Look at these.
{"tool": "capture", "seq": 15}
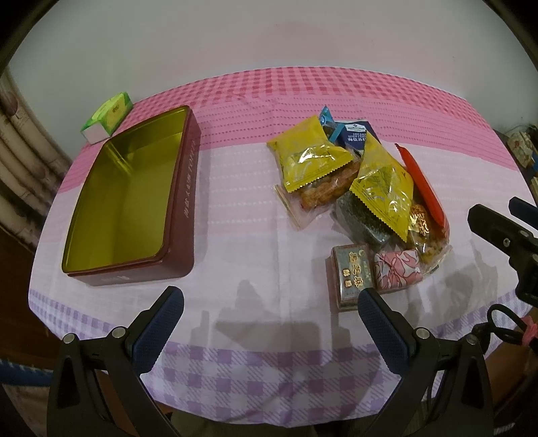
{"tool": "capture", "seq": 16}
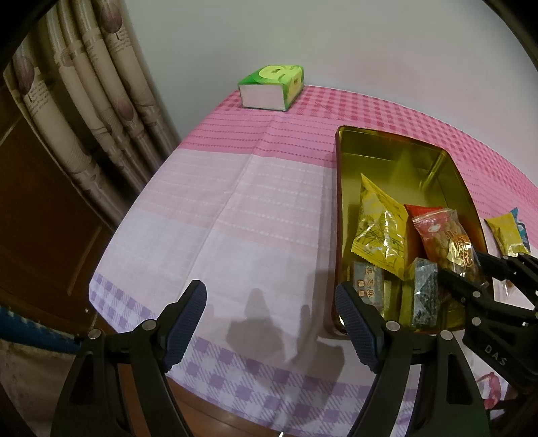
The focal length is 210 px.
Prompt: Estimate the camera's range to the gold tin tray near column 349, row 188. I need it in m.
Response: 0.235 metres.

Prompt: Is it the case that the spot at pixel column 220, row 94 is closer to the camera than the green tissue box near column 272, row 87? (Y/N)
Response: N.

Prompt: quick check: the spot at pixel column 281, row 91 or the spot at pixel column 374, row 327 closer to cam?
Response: The spot at pixel column 374, row 327.

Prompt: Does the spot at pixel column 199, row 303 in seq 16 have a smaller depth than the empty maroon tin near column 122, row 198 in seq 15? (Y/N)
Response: Y.

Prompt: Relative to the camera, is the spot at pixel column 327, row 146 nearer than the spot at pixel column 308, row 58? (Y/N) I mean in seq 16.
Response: Y.

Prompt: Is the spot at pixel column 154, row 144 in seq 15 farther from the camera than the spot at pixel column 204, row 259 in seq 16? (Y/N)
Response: Y.

